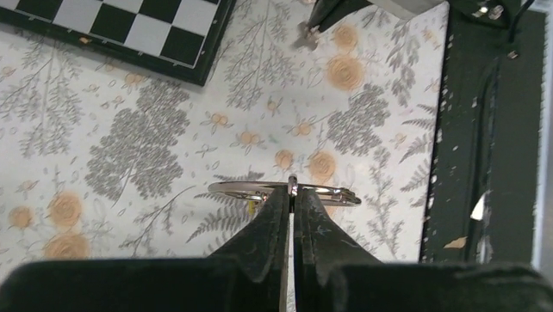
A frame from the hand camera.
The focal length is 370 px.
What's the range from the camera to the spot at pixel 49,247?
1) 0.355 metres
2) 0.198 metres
1
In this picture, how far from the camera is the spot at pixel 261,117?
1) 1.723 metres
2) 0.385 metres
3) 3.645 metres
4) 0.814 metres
2
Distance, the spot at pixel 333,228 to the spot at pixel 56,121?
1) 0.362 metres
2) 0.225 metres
1
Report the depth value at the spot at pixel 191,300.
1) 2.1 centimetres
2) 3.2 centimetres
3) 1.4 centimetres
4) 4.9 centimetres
2
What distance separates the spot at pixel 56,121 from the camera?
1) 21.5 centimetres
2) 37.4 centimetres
2
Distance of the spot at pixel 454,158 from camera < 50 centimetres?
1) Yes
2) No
1
